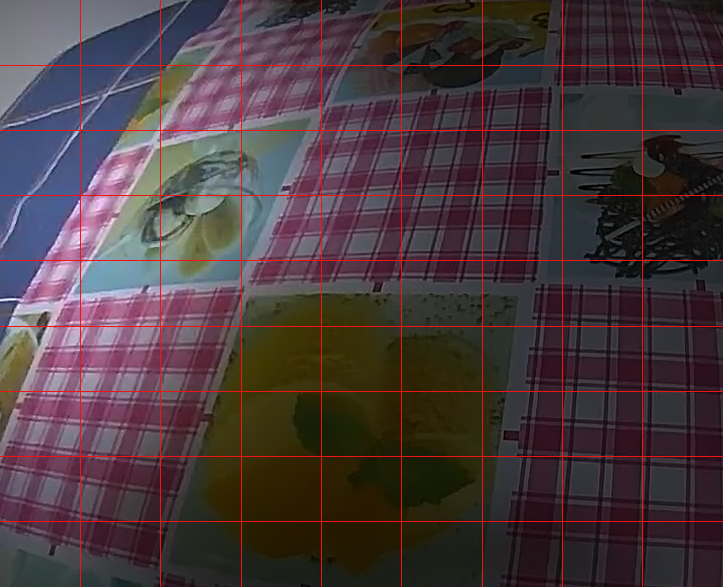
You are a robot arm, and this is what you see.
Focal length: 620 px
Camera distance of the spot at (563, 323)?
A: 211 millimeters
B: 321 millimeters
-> A
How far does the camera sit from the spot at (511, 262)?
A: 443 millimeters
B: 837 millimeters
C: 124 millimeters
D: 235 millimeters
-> D
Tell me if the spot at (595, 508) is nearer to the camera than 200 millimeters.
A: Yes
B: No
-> A
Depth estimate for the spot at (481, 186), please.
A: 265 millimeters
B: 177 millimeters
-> A
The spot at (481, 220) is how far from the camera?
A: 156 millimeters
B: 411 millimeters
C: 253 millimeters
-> C
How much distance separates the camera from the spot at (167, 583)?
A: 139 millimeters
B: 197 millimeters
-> B
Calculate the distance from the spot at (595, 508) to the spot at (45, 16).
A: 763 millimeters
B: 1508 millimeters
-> A
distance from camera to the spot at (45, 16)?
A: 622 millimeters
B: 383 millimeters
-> A
